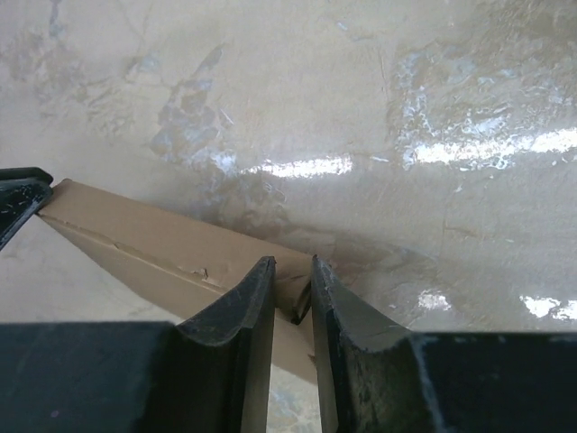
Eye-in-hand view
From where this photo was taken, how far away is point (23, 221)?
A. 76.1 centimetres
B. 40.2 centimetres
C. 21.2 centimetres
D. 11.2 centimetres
C. 21.2 centimetres
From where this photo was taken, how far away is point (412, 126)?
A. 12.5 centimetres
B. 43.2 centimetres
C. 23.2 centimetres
C. 23.2 centimetres
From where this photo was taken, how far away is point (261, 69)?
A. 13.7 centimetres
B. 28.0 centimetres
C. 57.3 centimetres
B. 28.0 centimetres
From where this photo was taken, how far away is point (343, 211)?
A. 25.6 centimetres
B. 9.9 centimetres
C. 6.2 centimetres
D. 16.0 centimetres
A. 25.6 centimetres
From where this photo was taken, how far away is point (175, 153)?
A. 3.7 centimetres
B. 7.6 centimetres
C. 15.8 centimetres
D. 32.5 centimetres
D. 32.5 centimetres
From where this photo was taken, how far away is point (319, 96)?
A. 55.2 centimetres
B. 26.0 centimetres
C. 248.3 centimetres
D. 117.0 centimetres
B. 26.0 centimetres
